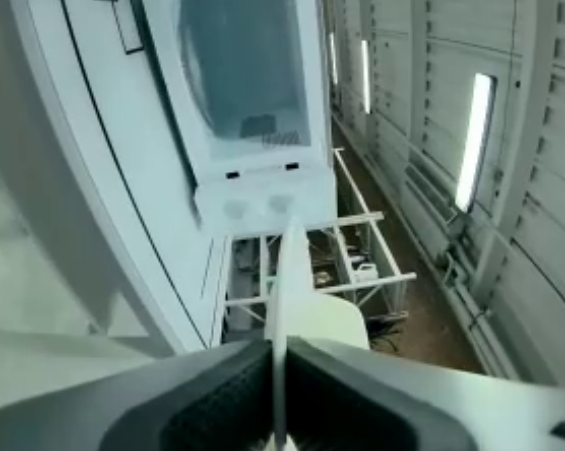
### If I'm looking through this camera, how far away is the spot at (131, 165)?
It's about 0.34 m away.

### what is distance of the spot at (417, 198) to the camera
3.80 m, roughly.

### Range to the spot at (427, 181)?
It's roughly 3.58 m from the lens.

